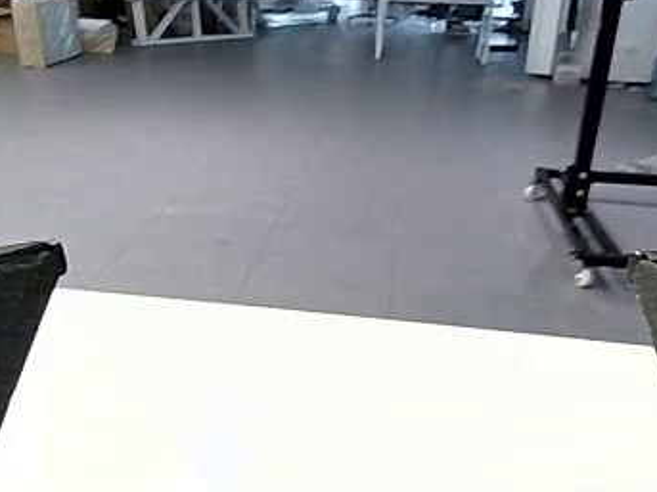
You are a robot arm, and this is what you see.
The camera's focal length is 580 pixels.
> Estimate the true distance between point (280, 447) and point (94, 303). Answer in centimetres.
About 20.9 centimetres.
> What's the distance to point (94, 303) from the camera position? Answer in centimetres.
Approximately 46.0 centimetres.
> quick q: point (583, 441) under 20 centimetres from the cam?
no
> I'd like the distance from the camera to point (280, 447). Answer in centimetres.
Estimated at 33.4 centimetres.
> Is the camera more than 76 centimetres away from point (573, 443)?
no
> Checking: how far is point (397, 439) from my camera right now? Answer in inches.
I'd say 13.3 inches.
